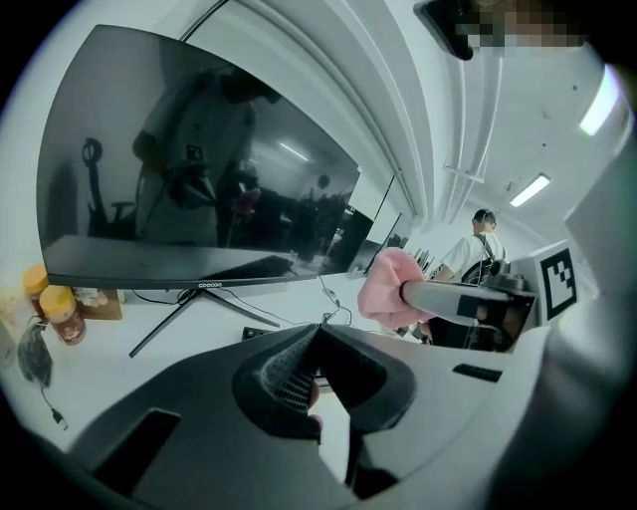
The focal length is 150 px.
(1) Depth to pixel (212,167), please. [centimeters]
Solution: 17.3 cm
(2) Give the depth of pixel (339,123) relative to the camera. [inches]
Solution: 26.8 in
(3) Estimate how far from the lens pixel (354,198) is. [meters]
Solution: 1.104 m
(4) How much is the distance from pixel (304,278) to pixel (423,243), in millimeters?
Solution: 3735 mm
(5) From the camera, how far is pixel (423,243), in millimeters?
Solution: 3148 mm
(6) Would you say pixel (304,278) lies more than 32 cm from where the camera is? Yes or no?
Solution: Yes
